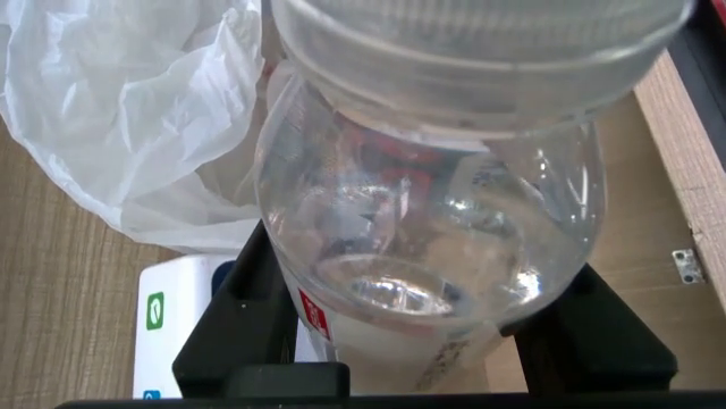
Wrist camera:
[request] Which one's nearer, the spot at (131, 292) or the spot at (23, 372)?
[reply] The spot at (23, 372)
[request] How far is the spot at (235, 206) from where the picture was taken?
[reply] Approximately 20.7cm
[request] What's the depth of the spot at (92, 236) in this frame?
[reply] Approximately 19.6cm
[request] What depth would a depth sensor at the camera report for the spot at (106, 340)?
[reply] Approximately 18.7cm
[request] As seen in the photo, which lies farther from the camera: the spot at (1, 158) or the spot at (49, 92)?
[reply] The spot at (1, 158)
[request] Length of the straight line joining the spot at (23, 372) and the spot at (131, 292)?
[reply] Approximately 5.2cm
[request] Work out how far the spot at (106, 340) is from the spot at (92, 236).
[reply] Approximately 5.4cm
